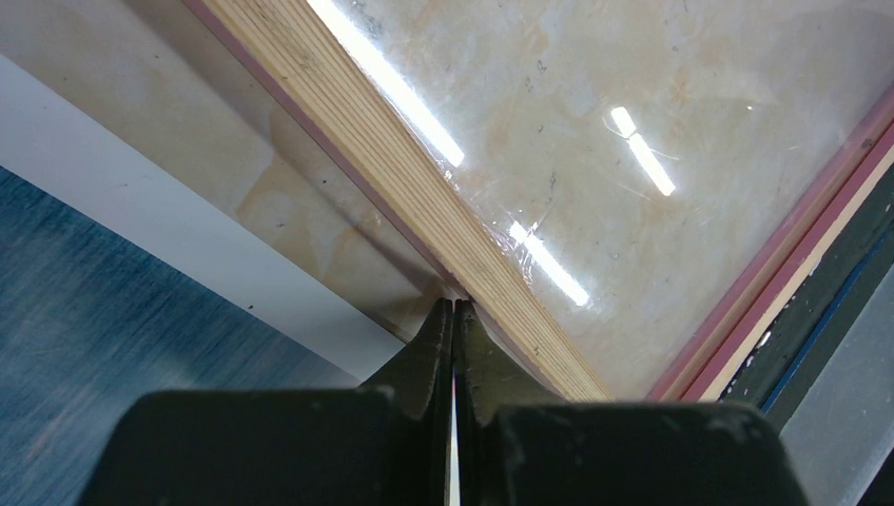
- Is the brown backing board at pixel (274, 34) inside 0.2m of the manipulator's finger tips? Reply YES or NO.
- YES.
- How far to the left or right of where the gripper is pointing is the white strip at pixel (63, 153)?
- Left 0.077m.
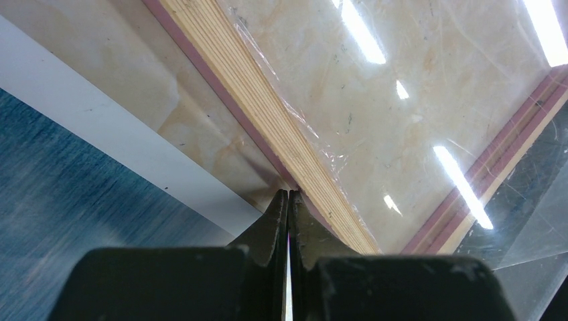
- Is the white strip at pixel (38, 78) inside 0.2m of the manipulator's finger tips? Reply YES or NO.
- YES.
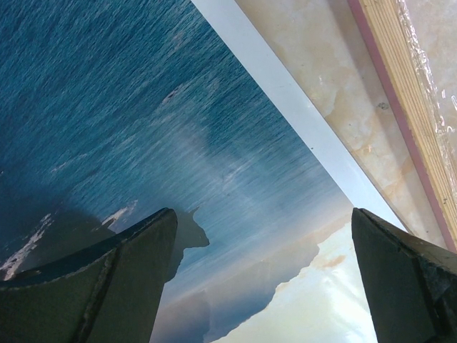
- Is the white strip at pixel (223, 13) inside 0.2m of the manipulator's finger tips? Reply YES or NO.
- YES.
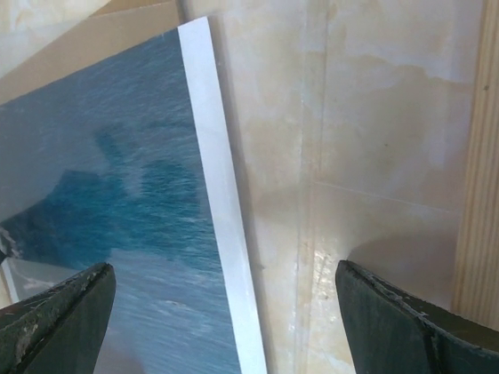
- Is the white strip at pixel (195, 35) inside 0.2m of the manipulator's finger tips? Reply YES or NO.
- YES.
